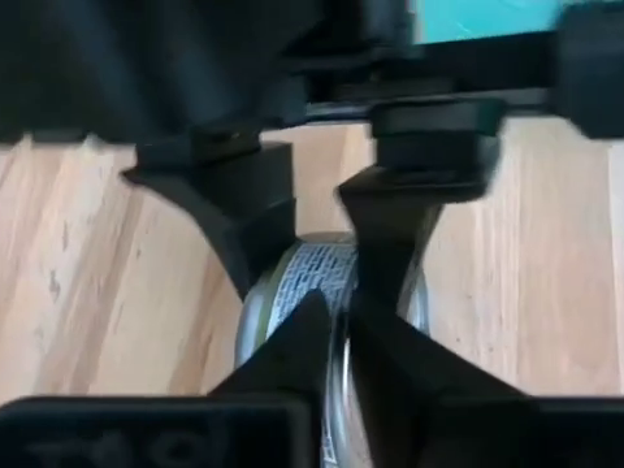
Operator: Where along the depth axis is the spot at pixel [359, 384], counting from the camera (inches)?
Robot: It's roughly 3.5 inches from the lens.
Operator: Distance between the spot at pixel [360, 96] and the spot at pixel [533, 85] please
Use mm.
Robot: About 34 millimeters.
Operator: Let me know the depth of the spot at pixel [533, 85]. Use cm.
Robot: 8.2 centimeters.
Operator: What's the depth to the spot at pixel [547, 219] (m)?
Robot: I'd estimate 0.205 meters.
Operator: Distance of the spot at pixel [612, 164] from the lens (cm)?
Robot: Approximately 21.5 centimeters.
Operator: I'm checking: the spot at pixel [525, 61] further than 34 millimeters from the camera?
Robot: yes
